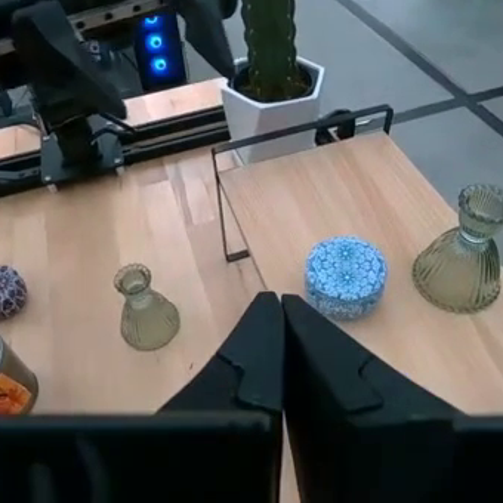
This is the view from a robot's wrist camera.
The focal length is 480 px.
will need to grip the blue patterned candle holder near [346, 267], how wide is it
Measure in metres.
about 0.059m
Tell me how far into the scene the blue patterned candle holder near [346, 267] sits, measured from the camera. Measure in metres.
about 0.369m
